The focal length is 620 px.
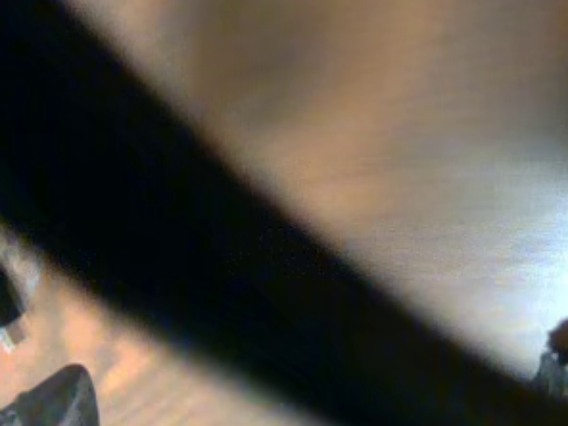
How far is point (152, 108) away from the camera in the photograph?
11.5cm

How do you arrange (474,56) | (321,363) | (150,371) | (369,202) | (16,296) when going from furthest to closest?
1. (16,296)
2. (150,371)
3. (321,363)
4. (369,202)
5. (474,56)

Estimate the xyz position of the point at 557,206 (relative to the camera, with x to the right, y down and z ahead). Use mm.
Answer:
(36, -1, 80)

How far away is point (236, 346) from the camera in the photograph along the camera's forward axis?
13.7 cm

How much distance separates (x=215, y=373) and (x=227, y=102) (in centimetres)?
7.1

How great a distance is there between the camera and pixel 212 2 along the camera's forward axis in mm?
96

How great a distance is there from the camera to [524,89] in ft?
0.246

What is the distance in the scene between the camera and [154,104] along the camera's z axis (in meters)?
0.115

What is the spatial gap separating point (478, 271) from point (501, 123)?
0.080 ft

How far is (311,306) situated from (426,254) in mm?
29

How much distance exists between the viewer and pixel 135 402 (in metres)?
0.180

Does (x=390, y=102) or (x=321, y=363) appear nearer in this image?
(x=390, y=102)

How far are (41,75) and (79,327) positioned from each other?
77 mm

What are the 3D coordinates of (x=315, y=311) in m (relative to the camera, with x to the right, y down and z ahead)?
(0.006, 0.018, 0.117)

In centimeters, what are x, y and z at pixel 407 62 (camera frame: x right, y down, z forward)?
(1.7, -2.0, 8.2)

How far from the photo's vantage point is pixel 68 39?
0.393 feet

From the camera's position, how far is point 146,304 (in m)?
0.151

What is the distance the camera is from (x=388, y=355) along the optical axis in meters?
0.112

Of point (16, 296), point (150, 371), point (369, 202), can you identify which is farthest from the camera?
point (16, 296)

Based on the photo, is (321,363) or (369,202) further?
(321,363)

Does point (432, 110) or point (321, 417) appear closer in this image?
point (432, 110)

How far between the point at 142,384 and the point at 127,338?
0.054 feet
